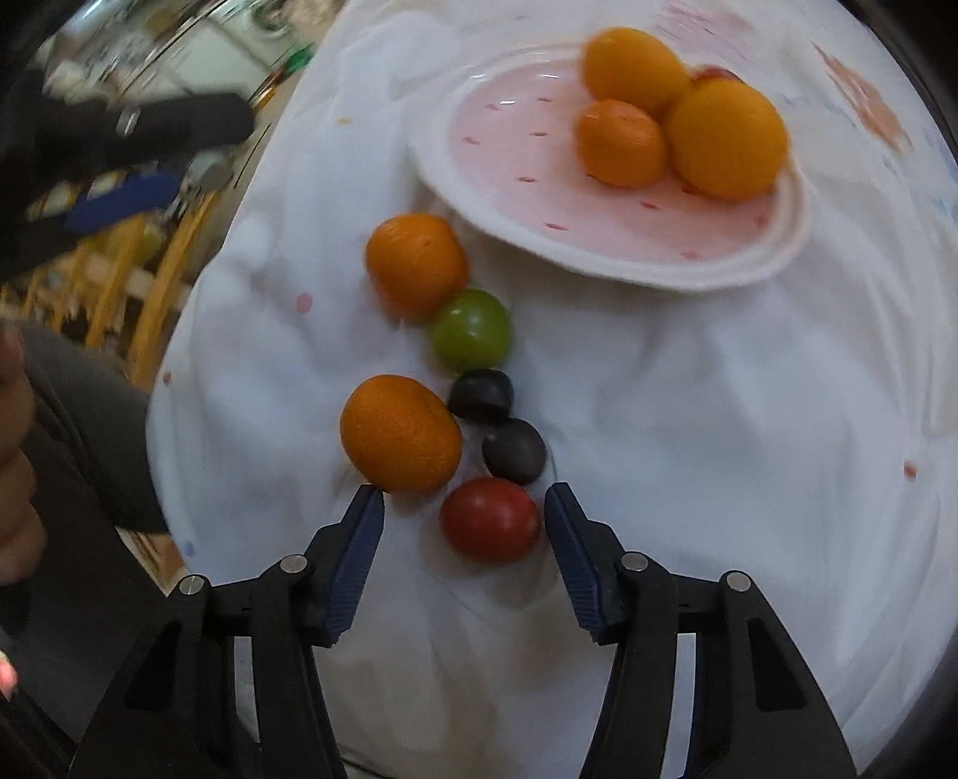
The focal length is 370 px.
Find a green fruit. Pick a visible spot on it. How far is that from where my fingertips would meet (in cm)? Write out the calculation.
Where the fingertips would meet: at (467, 500), depth ≈ 12.9 cm
Green fruit: at (473, 329), depth ≈ 12.7 cm
Ahead = object depth − fingertip depth = 12.7 − 12.9 = -0.2 cm
Right of the fingertips ≈ 0.2 cm
Down from the fingertips ≈ -6.1 cm
Straight-line distance = √(ahead² + right² + down²) = √((-0.2)² + 0.2² + (-6.1)²) = 6.1 cm
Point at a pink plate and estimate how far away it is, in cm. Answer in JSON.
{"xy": [599, 234], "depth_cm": 13.5}
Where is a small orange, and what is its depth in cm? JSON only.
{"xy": [400, 432], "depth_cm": 11.2}
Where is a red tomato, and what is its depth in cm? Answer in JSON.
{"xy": [491, 521], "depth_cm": 10.4}
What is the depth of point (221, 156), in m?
1.201
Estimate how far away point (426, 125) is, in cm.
14.5
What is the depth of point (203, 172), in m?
1.130
